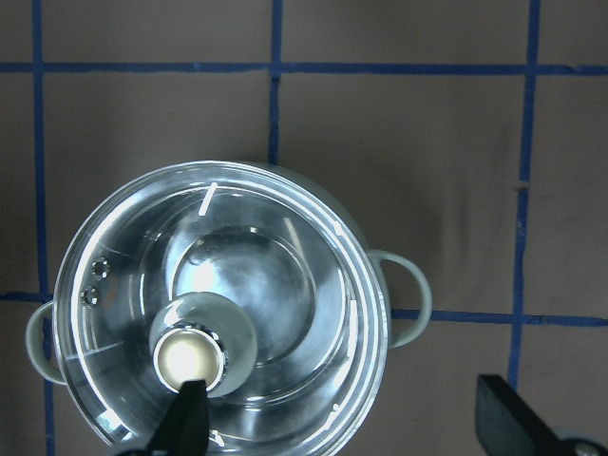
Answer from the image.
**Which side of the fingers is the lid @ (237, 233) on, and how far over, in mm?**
It comes to 75 mm left.

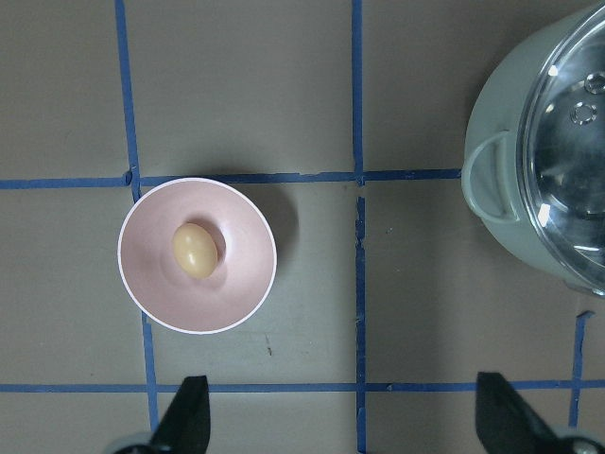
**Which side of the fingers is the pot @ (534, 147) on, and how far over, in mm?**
It comes to 155 mm right.

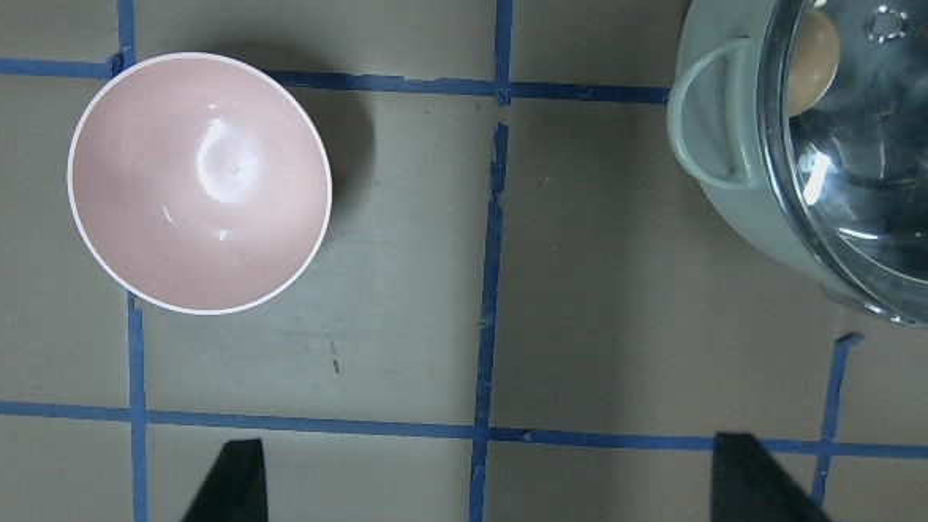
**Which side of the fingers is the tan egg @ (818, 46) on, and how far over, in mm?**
It comes to 192 mm right.

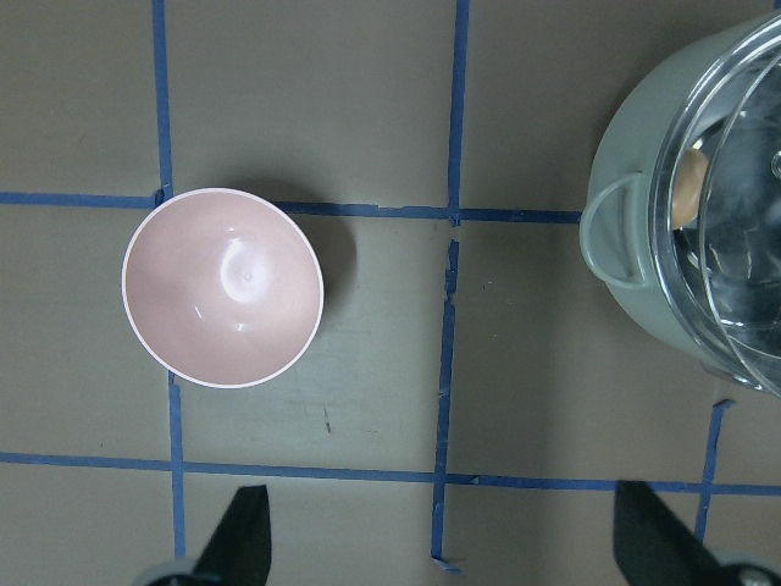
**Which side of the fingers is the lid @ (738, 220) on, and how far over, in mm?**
It comes to 245 mm right.

